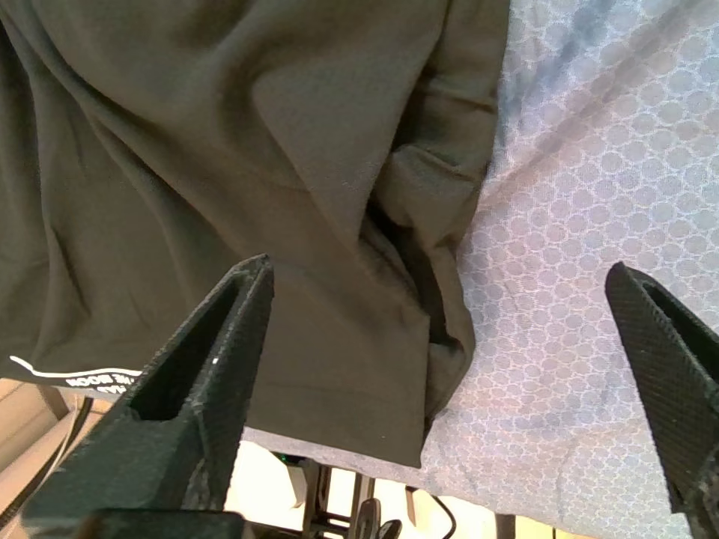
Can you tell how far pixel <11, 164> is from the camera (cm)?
About 24.2cm.

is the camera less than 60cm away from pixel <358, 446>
Yes.

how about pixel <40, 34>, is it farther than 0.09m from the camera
Yes.

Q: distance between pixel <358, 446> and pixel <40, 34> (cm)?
The distance is about 23.1cm.

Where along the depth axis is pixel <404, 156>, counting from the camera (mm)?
It's about 162mm away.

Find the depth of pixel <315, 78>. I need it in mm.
The camera is 163mm from pixel <315, 78>.

